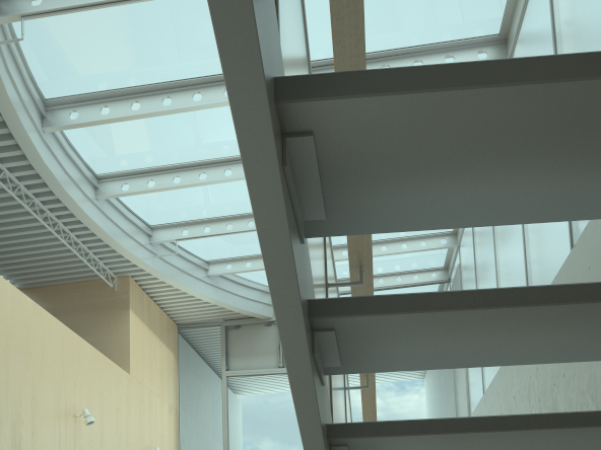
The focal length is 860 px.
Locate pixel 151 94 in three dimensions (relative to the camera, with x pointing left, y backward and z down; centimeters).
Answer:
(142, -883, -119)

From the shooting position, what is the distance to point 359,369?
201cm

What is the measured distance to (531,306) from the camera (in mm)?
1588

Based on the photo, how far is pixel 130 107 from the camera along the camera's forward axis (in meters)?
8.80

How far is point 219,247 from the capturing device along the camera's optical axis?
1308 cm

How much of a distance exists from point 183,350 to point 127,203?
14.5 ft

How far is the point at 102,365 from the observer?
417 inches

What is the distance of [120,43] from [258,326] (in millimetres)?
7710

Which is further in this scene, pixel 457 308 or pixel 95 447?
pixel 95 447

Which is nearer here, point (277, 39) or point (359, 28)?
point (277, 39)

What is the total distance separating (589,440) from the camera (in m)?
2.16

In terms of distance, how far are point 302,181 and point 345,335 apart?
419mm

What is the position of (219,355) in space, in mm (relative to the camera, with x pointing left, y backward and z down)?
(1399, -14840, 2218)

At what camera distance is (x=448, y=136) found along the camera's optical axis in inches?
52.3

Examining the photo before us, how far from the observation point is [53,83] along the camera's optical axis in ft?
28.0

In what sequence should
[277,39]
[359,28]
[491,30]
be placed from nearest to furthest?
[277,39], [359,28], [491,30]

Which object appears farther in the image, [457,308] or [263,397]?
[263,397]

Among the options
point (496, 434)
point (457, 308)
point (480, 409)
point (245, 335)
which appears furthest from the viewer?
point (245, 335)

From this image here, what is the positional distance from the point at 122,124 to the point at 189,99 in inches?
38.8

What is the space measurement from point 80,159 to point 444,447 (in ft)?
27.4

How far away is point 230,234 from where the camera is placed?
1195cm

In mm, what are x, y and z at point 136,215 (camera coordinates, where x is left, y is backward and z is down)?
(2128, -11587, -97)

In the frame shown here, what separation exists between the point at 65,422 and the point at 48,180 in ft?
8.20
